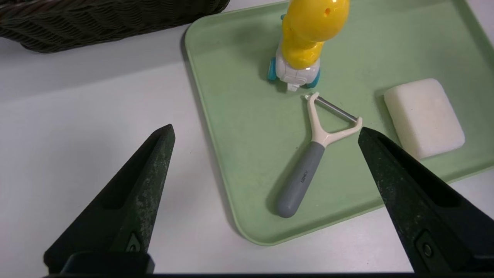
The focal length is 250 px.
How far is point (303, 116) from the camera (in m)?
0.288
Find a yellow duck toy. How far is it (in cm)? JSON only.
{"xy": [314, 18], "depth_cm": 19.9}
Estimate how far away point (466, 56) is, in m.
0.328
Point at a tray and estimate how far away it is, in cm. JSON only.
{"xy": [405, 41], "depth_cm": 32.6}
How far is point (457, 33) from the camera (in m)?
0.337
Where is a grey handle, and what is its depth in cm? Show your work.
Location: (295, 187)
Edges: (281, 216), (317, 142)
Span in pixels = sqrt((317 - 281)^2 + (216 - 142)^2) = 82 px
Actual span ≈ 8.5 cm
Depth = focal length * actual span / span in pixels = 250 * 8.5 / 82 = 25.9 cm
